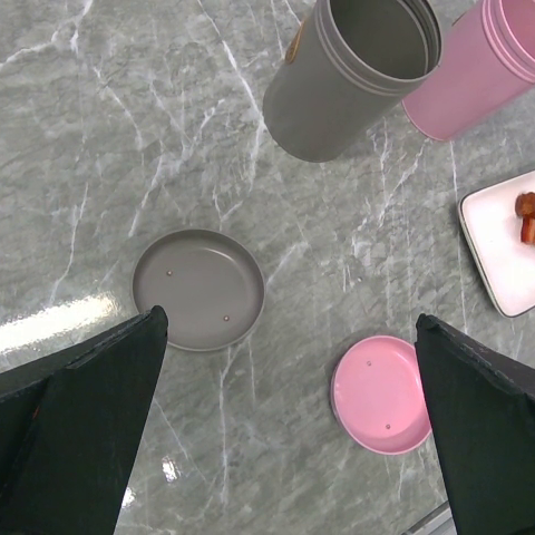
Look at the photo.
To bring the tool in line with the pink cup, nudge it right.
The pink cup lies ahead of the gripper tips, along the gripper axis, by 33.7 centimeters.
